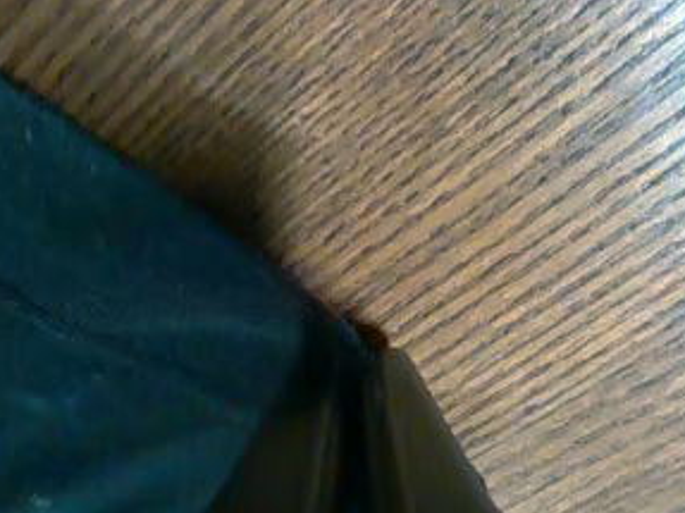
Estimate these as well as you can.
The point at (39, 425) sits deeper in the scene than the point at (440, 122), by 2 cm.
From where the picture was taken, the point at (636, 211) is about 9 cm away.
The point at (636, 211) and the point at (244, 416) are 6 cm apart.
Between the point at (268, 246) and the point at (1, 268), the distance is 3 cm.
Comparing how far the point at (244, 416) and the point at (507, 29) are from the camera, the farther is the point at (244, 416).
